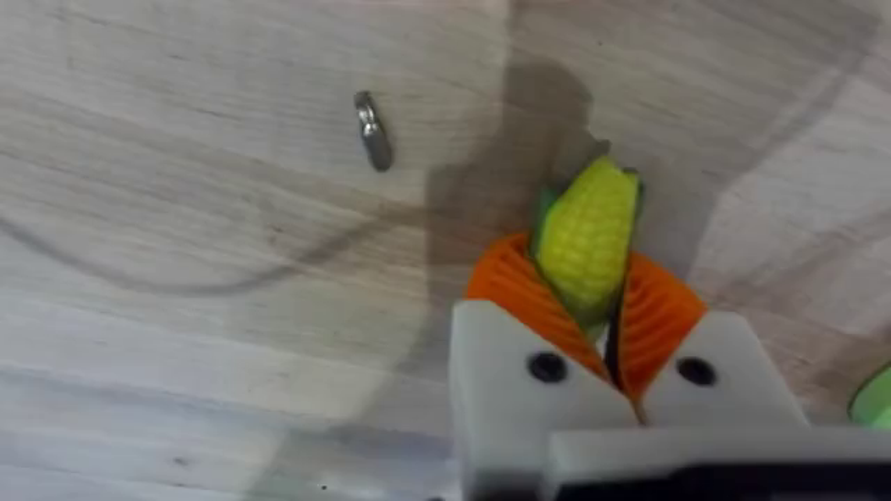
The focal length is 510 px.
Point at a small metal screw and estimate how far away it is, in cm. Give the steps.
Location: (372, 132)
Endpoints: (358, 92), (387, 170)
Size in the image = √((387 - 358)² + (170 - 92)²) = 83 px
Physical size ≈ 2.8 cm
Distance from the camera = focal length × physical size / size in the image = 510 × 2.8 / 83 = 17.2 cm
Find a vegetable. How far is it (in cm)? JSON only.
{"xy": [588, 237], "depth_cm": 17.2}
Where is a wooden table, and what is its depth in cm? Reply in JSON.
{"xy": [183, 183], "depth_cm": 17.8}
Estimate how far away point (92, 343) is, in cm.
21.5
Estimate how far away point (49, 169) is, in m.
0.174
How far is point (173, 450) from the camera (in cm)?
25.3
